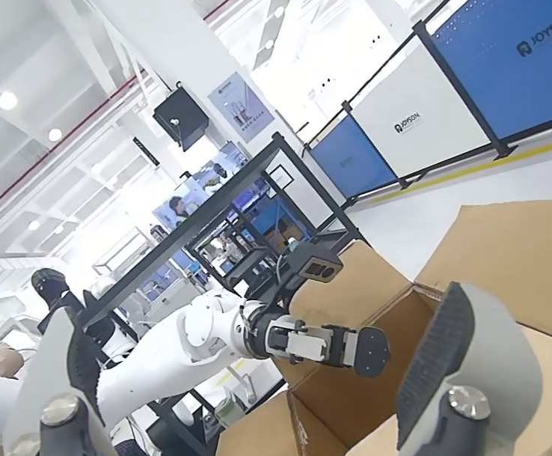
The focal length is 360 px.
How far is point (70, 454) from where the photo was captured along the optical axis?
0.064m

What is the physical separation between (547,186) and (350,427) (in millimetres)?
2103

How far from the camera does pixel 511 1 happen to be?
84.53 inches

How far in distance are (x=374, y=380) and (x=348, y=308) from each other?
105 millimetres

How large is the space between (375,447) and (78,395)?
0.296m

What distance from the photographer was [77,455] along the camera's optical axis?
0.064 meters

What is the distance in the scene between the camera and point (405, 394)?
0.094 meters

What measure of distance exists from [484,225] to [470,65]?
271.7 centimetres

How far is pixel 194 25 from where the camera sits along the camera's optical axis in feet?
13.198

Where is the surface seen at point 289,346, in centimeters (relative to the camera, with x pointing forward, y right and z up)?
(39.7, 1.2, -13.8)

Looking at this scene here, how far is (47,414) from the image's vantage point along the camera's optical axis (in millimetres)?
70

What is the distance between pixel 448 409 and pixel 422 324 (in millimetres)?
460

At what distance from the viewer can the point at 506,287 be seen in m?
0.332

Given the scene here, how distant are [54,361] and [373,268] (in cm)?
46.7

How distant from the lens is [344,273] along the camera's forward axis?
1.715 feet

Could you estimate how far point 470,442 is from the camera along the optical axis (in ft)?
0.209

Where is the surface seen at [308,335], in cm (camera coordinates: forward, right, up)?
(40.9, 3.4, -12.9)

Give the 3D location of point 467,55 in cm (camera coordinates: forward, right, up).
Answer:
(260.0, 130.9, 116.3)
